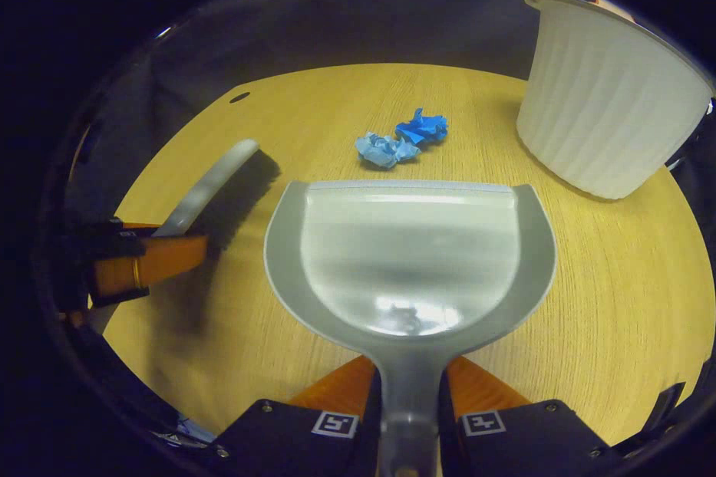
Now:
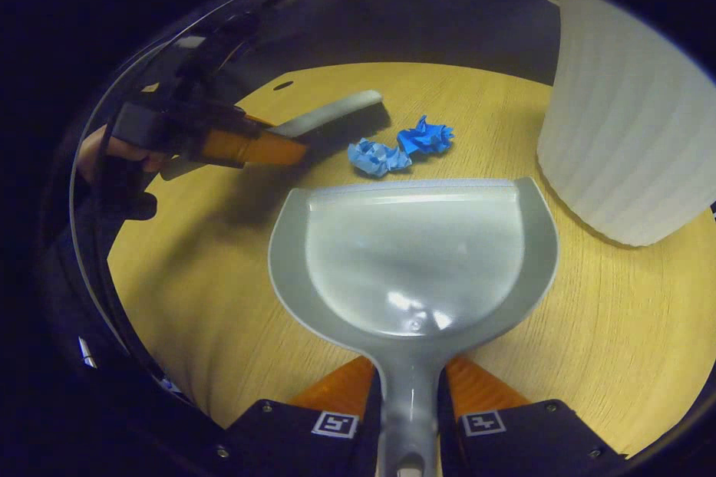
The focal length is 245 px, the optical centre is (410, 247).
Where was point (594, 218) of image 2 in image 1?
[580, 181]
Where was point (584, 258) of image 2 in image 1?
[580, 214]
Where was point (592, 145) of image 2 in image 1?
[573, 124]
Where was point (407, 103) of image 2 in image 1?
[385, 101]
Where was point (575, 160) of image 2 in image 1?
[559, 137]
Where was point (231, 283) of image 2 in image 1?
[255, 300]
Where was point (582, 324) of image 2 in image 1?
[597, 264]
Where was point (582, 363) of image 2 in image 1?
[608, 295]
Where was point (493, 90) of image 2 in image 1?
[458, 84]
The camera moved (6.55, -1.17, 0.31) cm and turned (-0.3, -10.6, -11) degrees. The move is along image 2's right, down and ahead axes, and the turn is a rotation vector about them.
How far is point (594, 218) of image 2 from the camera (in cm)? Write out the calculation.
Match in image 1: (580, 181)
Lens distortion: too large to triangulate
Depth ≈ 15.9 cm
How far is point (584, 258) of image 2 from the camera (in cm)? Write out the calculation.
Match in image 1: (580, 214)
Lens distortion: too large to triangulate
Depth ≈ 16.1 cm
